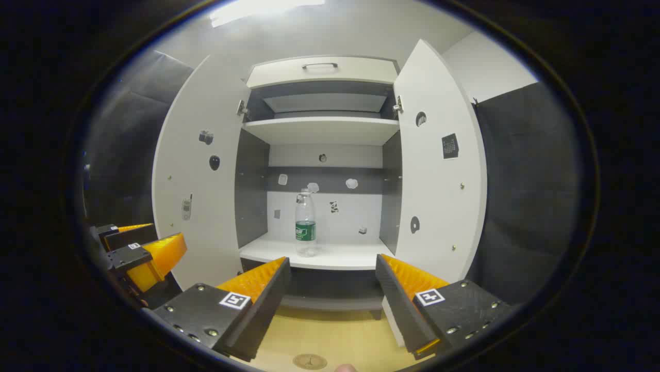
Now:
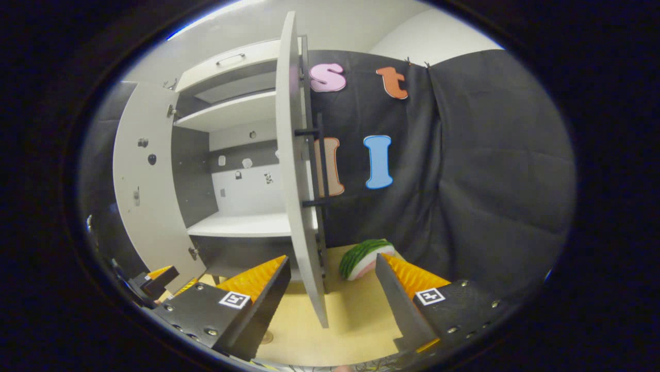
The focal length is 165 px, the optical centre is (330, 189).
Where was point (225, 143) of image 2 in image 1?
[288, 161]
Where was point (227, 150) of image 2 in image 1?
[289, 168]
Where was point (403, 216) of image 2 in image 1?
hidden
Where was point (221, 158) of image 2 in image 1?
[283, 176]
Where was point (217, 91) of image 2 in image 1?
[289, 100]
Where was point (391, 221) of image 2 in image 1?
hidden
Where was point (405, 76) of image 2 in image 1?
hidden
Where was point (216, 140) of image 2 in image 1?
[277, 155]
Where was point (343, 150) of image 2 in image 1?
hidden
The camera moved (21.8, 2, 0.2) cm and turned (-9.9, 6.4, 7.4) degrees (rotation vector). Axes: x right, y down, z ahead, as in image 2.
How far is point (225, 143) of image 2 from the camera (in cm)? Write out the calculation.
In image 1: (288, 161)
Lens distortion: too large to triangulate
Estimated depth ~ 64.0 cm
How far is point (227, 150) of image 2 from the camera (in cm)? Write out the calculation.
In image 1: (289, 168)
Lens distortion: too large to triangulate
Estimated depth ~ 64.6 cm
